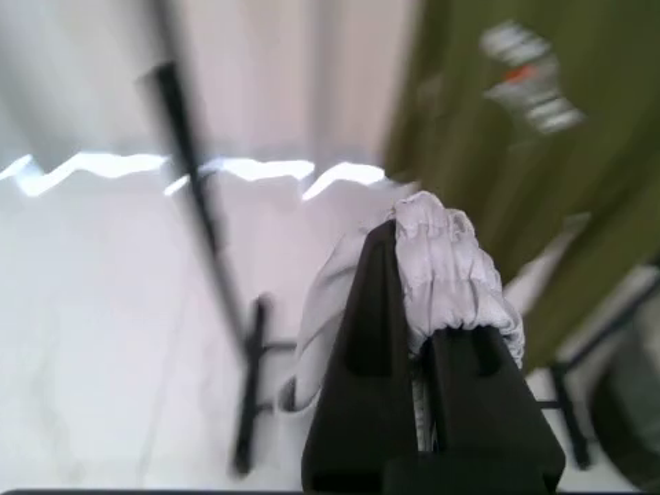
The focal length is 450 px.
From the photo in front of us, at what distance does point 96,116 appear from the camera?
4.295 ft

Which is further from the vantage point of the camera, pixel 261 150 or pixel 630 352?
pixel 261 150

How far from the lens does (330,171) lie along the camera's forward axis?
4.686ft

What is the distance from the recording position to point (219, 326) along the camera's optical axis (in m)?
1.099

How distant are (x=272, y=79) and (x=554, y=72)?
0.906 metres

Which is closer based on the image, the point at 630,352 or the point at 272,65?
the point at 630,352

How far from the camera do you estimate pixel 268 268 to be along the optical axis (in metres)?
1.224

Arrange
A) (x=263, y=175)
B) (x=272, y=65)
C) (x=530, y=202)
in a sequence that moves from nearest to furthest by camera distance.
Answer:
1. (x=530, y=202)
2. (x=272, y=65)
3. (x=263, y=175)

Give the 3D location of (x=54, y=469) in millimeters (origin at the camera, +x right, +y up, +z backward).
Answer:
(-533, -431, -905)

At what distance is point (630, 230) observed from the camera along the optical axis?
0.448 meters

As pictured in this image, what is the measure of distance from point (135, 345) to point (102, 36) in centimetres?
74.1

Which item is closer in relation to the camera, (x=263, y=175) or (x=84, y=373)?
(x=84, y=373)

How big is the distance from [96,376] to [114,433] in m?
0.142

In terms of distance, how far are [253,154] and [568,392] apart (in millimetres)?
1083

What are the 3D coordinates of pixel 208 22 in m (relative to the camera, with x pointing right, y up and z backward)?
(-0.290, 0.537, -1.096)

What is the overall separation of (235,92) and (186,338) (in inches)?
26.02

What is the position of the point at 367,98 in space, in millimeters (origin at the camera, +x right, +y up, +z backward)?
(107, 420, -1268)

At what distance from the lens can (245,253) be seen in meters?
1.255

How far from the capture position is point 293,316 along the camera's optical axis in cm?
113.9

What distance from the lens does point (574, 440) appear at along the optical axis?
0.936 metres

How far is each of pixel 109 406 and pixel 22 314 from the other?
1.103 ft

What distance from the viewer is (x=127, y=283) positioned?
1.163 metres

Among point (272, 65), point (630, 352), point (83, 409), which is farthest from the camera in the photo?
point (272, 65)
